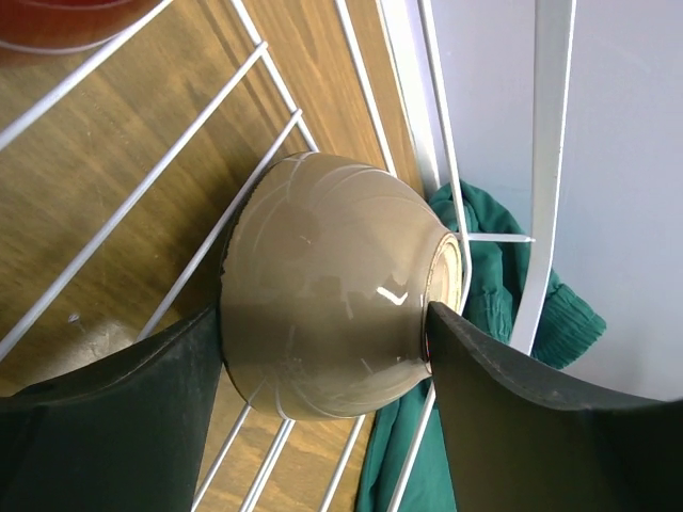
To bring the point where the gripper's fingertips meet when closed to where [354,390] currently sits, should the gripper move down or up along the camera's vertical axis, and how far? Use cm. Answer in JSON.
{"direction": "down", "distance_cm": 2.2}

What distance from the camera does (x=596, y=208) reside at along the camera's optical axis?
35.0 centimetres

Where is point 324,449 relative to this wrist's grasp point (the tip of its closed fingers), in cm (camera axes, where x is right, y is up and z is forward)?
(-0.7, -11.2, 13.9)

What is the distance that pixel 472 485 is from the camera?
98 mm

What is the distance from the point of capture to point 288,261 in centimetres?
12.5

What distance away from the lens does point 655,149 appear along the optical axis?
28.9cm

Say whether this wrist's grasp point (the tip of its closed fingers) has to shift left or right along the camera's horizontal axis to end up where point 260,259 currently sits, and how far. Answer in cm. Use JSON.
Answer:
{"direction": "left", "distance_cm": 1.9}

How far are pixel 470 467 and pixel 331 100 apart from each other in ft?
0.622

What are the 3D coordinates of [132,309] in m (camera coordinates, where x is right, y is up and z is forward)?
(-0.074, -0.017, 0.146)

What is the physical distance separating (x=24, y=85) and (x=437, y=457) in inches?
15.18

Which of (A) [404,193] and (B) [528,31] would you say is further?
(B) [528,31]

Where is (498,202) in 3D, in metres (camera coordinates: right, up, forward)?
(0.145, 0.055, 0.390)

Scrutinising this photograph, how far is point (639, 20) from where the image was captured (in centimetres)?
23.4

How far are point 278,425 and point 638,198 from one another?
12.50 inches

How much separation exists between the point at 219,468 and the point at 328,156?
0.509 ft

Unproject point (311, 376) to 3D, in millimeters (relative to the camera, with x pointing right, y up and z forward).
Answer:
(-10, -35, 128)

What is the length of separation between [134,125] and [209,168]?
0.034m

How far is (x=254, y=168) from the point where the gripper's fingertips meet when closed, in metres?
0.078

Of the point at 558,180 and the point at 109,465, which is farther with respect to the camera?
the point at 558,180

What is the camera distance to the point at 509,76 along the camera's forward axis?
29.0 centimetres

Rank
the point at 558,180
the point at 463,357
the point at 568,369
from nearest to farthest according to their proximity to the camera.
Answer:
the point at 463,357, the point at 558,180, the point at 568,369

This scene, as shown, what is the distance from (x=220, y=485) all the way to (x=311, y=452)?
8.2cm

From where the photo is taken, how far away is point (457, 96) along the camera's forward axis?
320 millimetres

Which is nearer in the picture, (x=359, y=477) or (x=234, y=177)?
(x=234, y=177)

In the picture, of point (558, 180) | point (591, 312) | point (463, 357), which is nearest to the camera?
point (463, 357)

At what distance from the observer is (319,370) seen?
0.127 metres

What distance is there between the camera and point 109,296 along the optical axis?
138 mm
